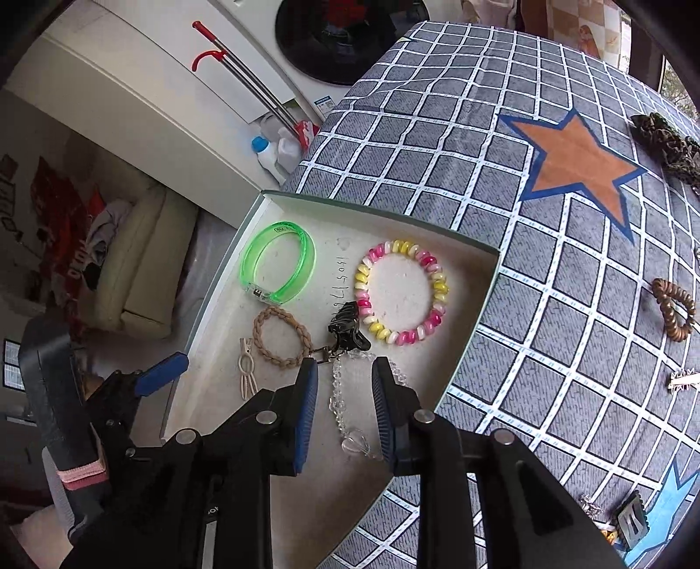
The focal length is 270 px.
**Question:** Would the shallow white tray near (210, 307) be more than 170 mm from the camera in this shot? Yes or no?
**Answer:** Yes

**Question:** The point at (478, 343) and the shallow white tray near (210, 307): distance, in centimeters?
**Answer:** 22.7 cm

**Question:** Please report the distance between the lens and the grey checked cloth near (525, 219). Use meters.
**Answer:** 0.155 m

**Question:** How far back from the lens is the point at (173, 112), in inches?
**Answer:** 21.0 in

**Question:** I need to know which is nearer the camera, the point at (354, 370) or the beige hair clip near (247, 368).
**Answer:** The point at (354, 370)

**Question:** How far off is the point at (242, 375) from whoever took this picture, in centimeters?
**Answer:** 22.1 cm

